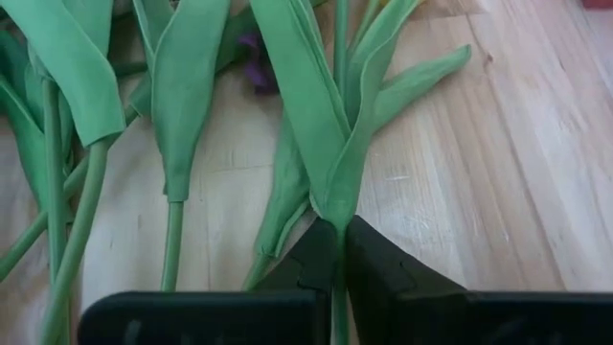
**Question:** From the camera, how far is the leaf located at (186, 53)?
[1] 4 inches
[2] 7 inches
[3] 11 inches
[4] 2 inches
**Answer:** [1] 4 inches

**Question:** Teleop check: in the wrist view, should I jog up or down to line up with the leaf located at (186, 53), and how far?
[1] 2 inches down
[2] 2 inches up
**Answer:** [2] 2 inches up

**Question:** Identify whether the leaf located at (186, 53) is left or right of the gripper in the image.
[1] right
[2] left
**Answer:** [2] left

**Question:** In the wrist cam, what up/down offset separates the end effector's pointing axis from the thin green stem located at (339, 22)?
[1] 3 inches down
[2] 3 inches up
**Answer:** [2] 3 inches up

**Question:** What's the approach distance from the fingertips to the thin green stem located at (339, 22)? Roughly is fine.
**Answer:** 1 inch

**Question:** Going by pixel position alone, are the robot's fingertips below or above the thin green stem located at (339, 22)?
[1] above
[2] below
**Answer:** [2] below

